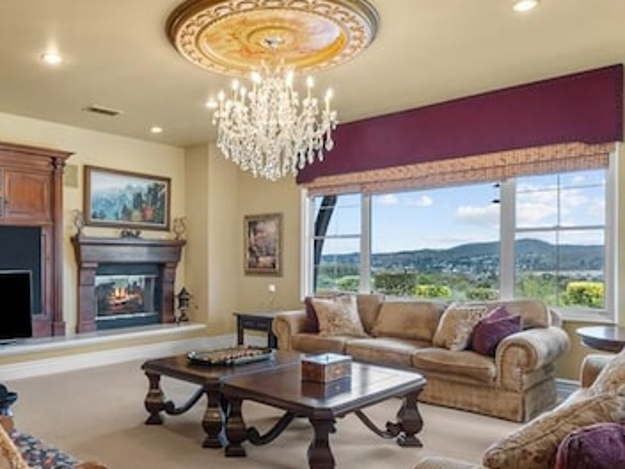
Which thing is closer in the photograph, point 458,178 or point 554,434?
point 554,434

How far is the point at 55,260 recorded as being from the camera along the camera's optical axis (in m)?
5.78

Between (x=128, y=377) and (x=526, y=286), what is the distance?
4135 mm

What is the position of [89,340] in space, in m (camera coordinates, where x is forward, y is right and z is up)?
(5.75, -2.61, -1.23)

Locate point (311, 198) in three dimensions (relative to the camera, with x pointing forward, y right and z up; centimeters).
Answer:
(707, -5, 47)

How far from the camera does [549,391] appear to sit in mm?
4705

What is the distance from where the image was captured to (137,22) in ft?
11.6

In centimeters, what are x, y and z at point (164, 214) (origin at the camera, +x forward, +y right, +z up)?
(724, -213, 29)

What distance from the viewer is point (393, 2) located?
3.47 m

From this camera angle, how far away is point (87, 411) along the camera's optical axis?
4.08 m

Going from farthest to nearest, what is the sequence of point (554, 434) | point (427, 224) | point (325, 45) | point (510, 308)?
1. point (427, 224)
2. point (510, 308)
3. point (325, 45)
4. point (554, 434)

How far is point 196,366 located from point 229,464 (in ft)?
2.66

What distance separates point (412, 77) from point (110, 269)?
4.31 m

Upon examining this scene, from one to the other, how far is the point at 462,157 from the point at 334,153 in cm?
157

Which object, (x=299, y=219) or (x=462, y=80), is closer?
(x=462, y=80)

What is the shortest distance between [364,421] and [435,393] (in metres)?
1.21

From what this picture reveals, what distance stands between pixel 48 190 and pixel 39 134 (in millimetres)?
700

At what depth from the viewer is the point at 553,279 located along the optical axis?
5.30 m

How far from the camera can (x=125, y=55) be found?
13.5 ft

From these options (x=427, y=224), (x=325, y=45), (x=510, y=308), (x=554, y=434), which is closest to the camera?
(x=554, y=434)

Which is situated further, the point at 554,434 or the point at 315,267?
the point at 315,267

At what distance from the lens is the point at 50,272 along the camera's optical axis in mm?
5738

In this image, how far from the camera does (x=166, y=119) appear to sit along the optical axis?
19.8 feet
